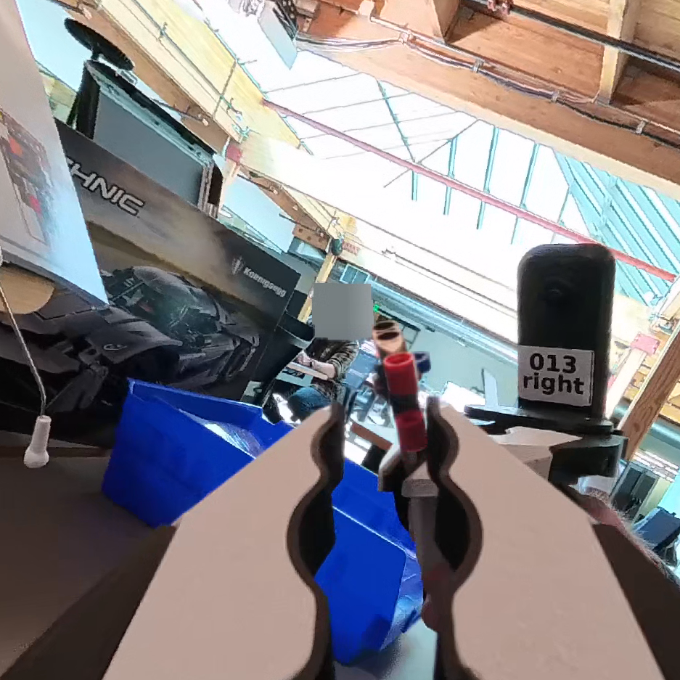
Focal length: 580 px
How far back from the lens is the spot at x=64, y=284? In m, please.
That's 0.327 metres.
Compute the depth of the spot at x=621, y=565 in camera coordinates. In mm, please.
It's roughly 77 millimetres from the lens.
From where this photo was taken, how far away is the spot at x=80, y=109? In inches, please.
Looks like 29.5 inches.
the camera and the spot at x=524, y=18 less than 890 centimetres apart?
Yes.
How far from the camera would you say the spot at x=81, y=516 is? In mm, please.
The depth is 447 millimetres.
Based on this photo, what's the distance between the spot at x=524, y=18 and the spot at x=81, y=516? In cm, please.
Best guess: 485.8 centimetres.
